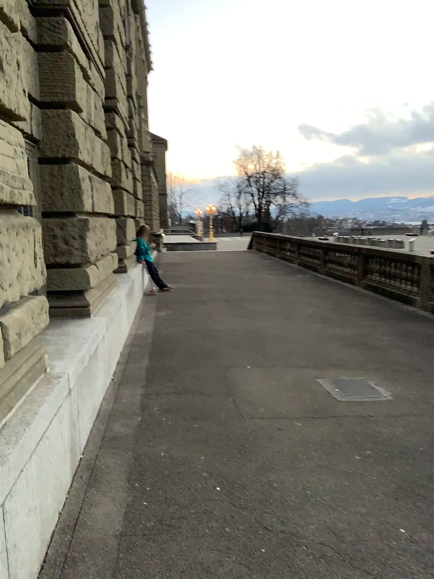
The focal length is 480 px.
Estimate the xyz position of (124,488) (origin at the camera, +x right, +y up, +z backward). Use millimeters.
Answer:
(-582, -1303, -3055)

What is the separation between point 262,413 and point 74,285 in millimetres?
2180

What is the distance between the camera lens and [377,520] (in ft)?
9.15

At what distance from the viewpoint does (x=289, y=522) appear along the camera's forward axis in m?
2.75

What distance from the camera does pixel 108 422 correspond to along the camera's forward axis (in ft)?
13.1

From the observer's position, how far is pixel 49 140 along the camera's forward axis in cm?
449

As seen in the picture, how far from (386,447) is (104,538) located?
221 centimetres

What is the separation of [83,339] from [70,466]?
1372 millimetres

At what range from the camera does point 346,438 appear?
12.5 ft

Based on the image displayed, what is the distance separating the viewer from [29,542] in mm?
2176

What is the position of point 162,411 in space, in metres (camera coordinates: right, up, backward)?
(-0.47, -1.13, -4.25)

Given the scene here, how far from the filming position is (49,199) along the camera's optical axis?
179 inches

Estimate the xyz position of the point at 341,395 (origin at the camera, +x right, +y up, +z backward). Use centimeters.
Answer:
(123, -110, -472)

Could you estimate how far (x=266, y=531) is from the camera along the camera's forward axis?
2672 millimetres

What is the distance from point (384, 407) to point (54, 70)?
14.6 ft

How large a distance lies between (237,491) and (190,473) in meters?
0.38

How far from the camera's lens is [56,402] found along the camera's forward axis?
8.83ft

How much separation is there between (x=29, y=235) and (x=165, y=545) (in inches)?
72.3
